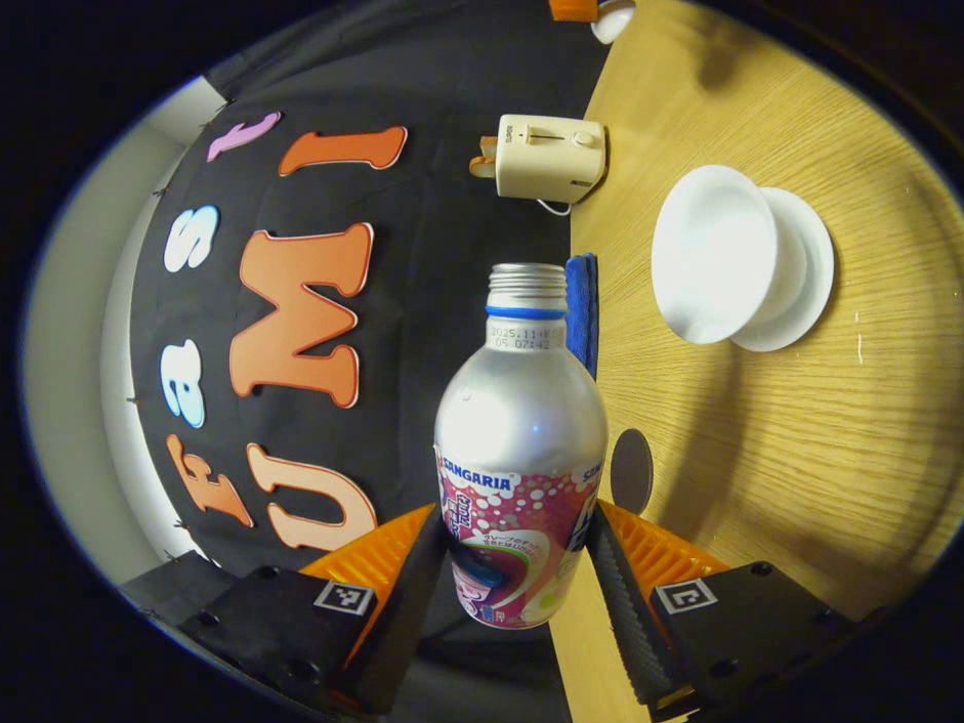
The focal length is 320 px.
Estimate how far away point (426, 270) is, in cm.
52.5
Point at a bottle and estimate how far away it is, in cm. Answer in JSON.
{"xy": [520, 416], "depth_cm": 9.2}
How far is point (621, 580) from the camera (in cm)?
7.7
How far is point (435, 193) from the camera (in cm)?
52.8
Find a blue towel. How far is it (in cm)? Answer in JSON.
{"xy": [579, 269], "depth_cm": 43.2}
